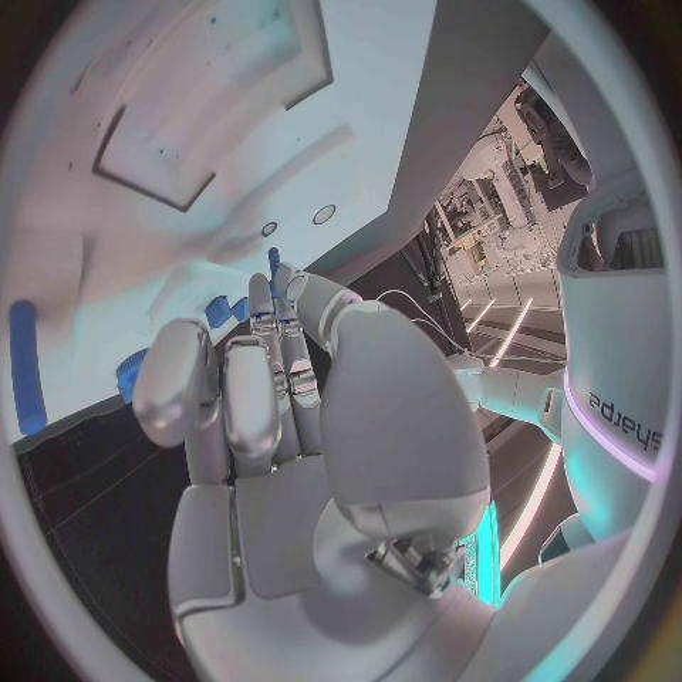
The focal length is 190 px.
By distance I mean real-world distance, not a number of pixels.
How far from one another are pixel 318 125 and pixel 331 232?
0.128 m

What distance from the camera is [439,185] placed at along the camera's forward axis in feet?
0.797

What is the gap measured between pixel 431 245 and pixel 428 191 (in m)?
0.417

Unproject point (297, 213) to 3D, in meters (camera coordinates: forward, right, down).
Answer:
(0.131, -0.027, -0.076)

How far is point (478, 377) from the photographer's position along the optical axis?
0.375 metres

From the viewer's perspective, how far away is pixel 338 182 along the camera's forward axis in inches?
4.98

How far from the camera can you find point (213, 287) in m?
0.141

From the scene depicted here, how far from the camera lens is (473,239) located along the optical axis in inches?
112.74

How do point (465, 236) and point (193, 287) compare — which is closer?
point (193, 287)

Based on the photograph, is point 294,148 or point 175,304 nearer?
point 294,148

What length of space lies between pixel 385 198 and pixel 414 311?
52.4cm

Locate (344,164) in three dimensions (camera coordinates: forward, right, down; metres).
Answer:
(0.111, 0.007, -0.097)

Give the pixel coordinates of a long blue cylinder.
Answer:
(23, 367)

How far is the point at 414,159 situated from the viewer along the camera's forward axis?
0.148 metres

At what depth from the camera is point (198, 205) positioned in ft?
0.236

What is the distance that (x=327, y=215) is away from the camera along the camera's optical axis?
157 millimetres

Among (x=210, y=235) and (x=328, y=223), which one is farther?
(x=328, y=223)

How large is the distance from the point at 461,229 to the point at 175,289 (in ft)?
13.311
